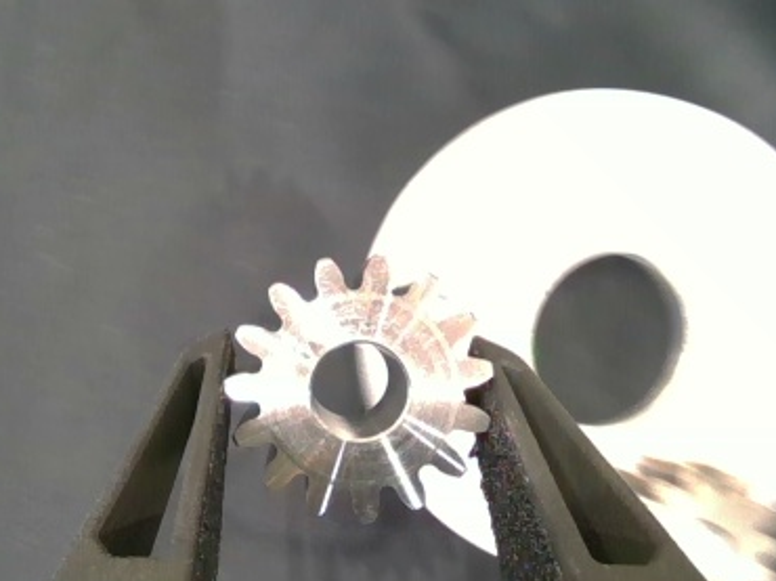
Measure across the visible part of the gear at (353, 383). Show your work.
Physical size ≈ 3.9 cm
Edge pixels: (243, 326), (464, 442)
Apparent size = √((464 - 243)² + (442 - 326)²) = 250 px
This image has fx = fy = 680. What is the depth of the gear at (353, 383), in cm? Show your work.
Depth = focal length · physical size / apparent size = 680 · 3.9 / 250 = 10.6 cm
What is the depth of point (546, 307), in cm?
19.5
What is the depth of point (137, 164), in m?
0.192
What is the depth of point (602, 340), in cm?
19.7
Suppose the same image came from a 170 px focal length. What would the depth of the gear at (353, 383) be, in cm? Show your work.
Depth = focal length · physical size / apparent size = 170 · 3.9 / 250 = 2.7 cm
